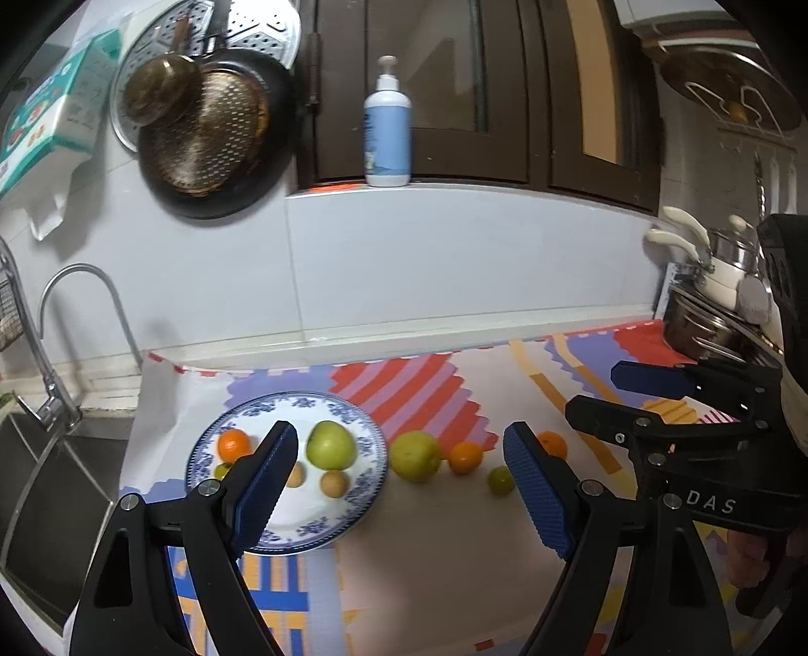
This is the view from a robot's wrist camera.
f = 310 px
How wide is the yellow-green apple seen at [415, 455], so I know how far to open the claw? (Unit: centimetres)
4.8 centimetres
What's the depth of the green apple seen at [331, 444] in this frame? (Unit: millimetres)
265 millimetres
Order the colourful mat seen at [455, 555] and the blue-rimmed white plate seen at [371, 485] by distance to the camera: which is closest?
The colourful mat
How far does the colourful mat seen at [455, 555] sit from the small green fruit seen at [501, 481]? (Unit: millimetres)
79 millimetres
